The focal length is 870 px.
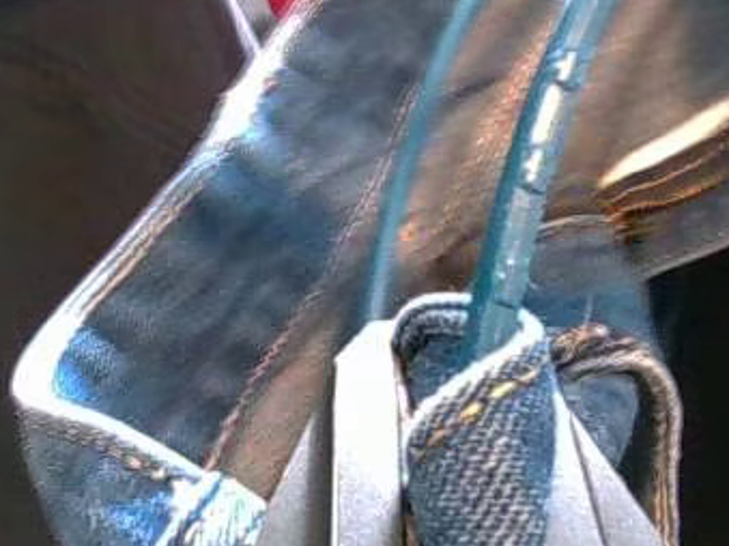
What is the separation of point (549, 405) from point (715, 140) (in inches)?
4.60

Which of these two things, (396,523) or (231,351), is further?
(231,351)

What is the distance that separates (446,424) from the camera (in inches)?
2.90

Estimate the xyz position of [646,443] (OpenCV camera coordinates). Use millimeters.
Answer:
(38, 23, 119)

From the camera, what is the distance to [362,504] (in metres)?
0.077

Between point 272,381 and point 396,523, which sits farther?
point 272,381

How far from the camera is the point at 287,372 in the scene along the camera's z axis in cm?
15.1

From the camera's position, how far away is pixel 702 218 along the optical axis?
0.180 meters

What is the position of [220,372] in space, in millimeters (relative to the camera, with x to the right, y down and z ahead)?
(-25, 17, 148)

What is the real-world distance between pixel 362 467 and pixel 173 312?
73 mm

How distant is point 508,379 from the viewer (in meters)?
0.076

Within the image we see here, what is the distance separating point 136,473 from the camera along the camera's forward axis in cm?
11.3

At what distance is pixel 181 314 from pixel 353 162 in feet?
0.141

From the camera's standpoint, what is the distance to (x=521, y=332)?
8.6 centimetres

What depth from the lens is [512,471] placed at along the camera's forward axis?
0.243ft

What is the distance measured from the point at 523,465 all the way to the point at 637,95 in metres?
0.117

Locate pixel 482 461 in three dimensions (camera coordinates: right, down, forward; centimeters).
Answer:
(1.0, 1.6, 7.3)

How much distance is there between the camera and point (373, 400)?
8.8cm
